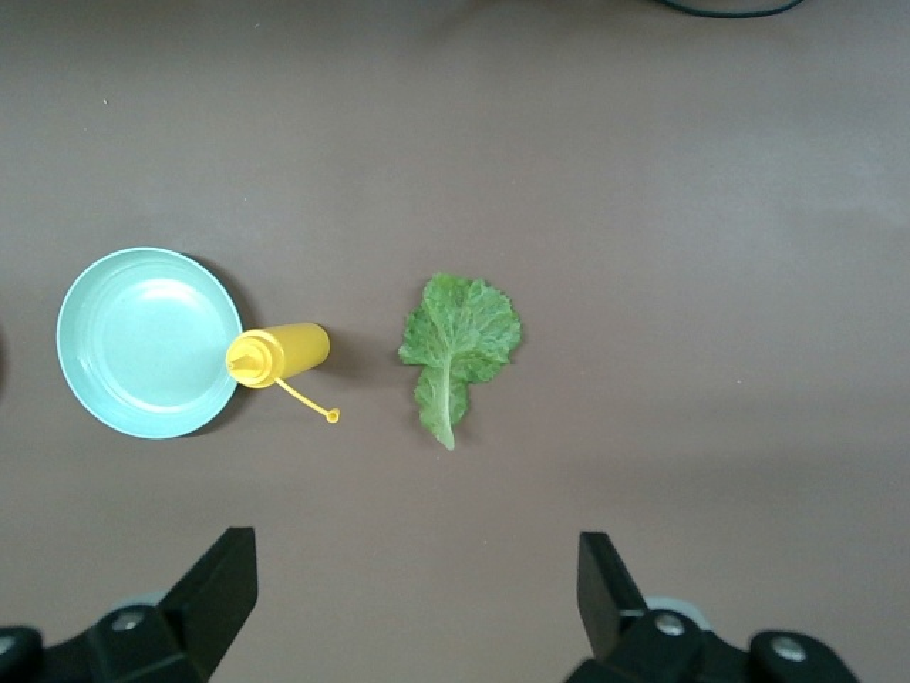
If the image is given a quarter turn counterclockwise, would the leaf end up below or above the yellow squeeze bottle @ (266, 356)? Answer: above
To check whether a tray fits between them, you run a ruler from the leaf toward the yellow squeeze bottle @ (266, 356). Which way in the picture does it point, left or right? Answer: left
